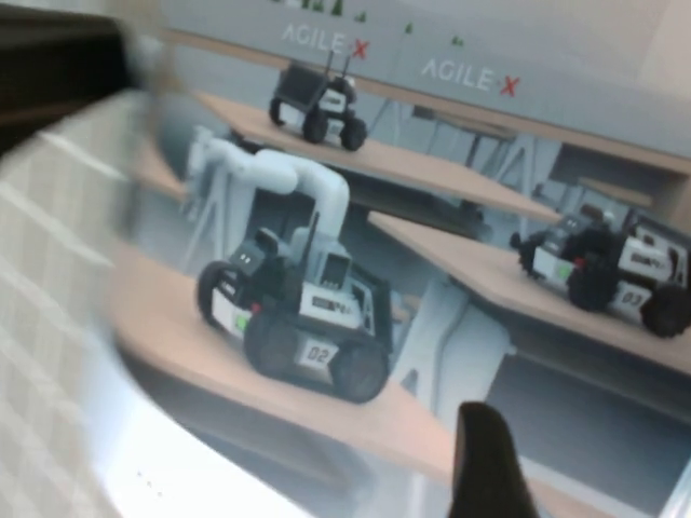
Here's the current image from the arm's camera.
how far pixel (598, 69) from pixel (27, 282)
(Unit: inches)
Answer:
Estimated: 11.6 inches.
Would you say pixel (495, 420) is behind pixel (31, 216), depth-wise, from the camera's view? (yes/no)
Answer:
no
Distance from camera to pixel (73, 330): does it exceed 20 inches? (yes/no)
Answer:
no
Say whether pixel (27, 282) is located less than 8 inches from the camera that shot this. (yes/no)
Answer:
no
